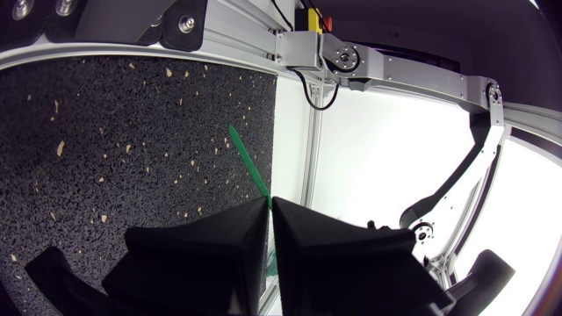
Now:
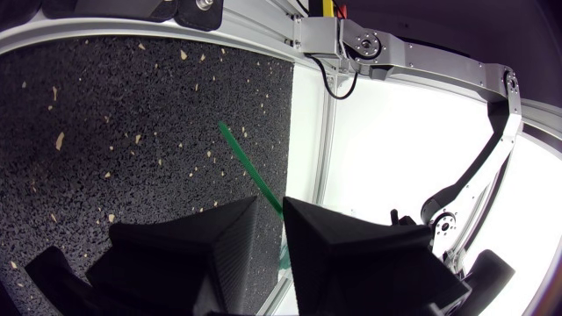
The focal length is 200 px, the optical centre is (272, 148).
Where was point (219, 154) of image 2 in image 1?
[203, 164]
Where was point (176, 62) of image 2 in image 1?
[162, 79]
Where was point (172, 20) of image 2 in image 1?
[158, 43]
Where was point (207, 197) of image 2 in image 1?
[191, 203]
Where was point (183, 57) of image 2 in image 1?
[169, 74]
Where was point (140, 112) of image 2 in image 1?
[130, 125]
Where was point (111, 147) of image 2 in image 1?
[104, 155]
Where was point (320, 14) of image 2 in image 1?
[305, 27]
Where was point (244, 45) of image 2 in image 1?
[226, 61]
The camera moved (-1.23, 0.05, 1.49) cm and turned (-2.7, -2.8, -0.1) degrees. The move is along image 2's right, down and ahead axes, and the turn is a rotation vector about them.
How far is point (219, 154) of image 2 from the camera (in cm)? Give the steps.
Same point in image 1: (203, 164)
Lens distortion: small
Corrected for the turn = (203, 164) rotated by (2.7, 2.8, 0.1) degrees = (214, 154)
Shift in x = 214 - 219 = -5 px, too small to triangulate
Estimated depth: about 19.6 cm
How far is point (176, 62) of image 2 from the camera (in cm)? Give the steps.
Same point in image 1: (162, 79)
Lens distortion: too large to triangulate
Estimated depth: about 12.6 cm
